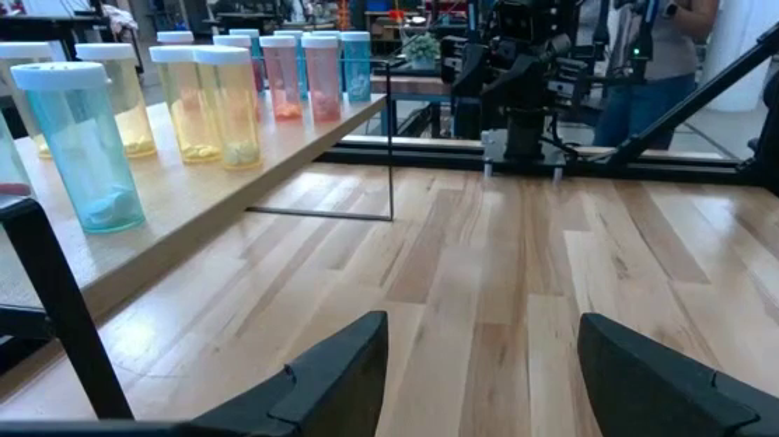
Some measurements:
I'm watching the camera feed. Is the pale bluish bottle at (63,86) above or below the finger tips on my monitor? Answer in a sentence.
The pale bluish bottle at (63,86) appears above the finger tips in the 2D image.
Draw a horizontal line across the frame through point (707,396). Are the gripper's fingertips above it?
Yes.
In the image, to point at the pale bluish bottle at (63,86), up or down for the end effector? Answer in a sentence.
In the gripper's camera frame, the direction toward the pale bluish bottle at (63,86) is up.
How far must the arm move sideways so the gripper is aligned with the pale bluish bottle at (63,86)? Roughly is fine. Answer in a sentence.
The left/right gap between the gripper fingers and the pale bluish bottle at (63,86) measures 0.15 metres left.
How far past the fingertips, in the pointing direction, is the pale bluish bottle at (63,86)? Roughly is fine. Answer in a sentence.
Depth-wise, along the approach, the pale bluish bottle at (63,86) lies in front of the fingers by 0.07 metres.
